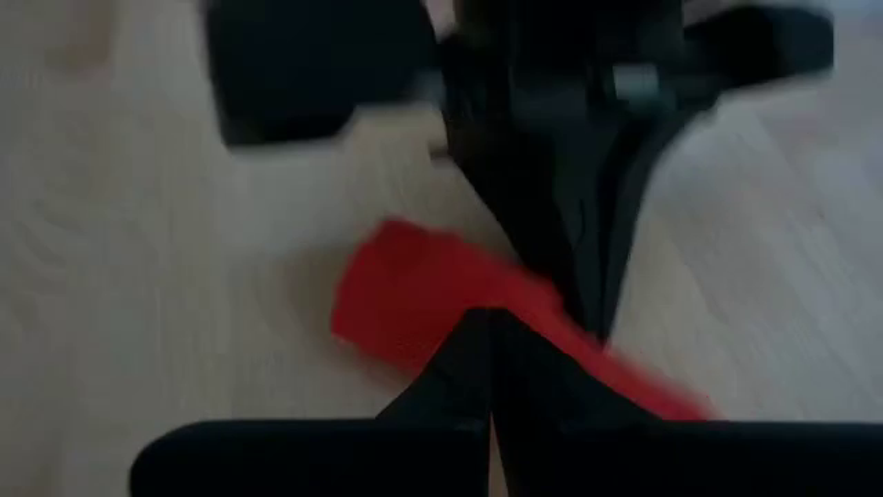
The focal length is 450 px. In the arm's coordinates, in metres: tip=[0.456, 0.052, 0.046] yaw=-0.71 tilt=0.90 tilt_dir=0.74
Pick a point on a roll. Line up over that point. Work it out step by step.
Roll: at (413, 298)
Where the gripper would land: (457, 376)
Error right in the image: about -0.018 m
Error up in the image: about 0.009 m
Image right, in the arm's axes = (cos(yaw), sin(yaw)) = (cos(-0.71), sin(-0.71)) = (0.758, -0.652)
Image up, in the arm's axes = (-sin(yaw), cos(yaw)) = (0.652, 0.758)
Move = error right * image right + error up * image up = -0.018 * (0.758, -0.652) + 0.009 * (0.652, 0.758) = (-0.008, 0.019) m
Target = tip + move = (0.456, 0.052) + (-0.008, 0.019) = (0.448, 0.071) m
Length of the move = sqrt((-0.008)^2 + 0.019^2) = 0.021 m
Already lined up (within 0.02 m)? 0.021 >= 0.02, so no
